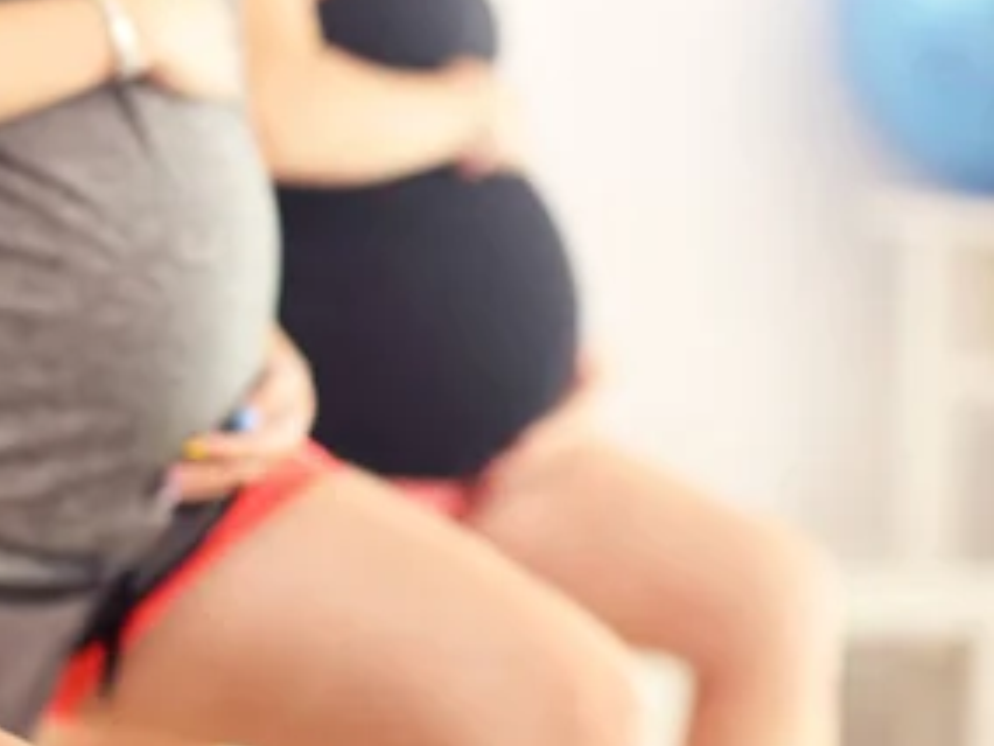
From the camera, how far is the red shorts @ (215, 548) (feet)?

Its depth is about 7.9ft.

